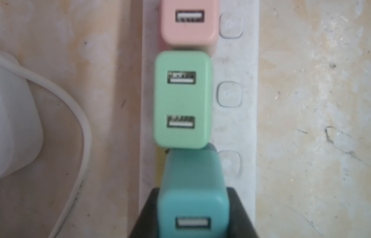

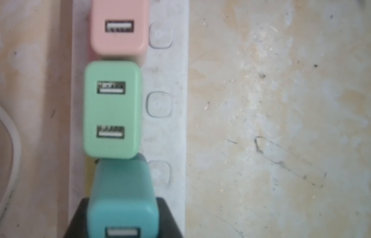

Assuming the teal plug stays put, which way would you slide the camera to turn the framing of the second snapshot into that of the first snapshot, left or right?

Left.

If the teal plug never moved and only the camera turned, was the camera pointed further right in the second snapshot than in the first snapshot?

Yes.

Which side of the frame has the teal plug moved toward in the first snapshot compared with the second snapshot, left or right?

Right.

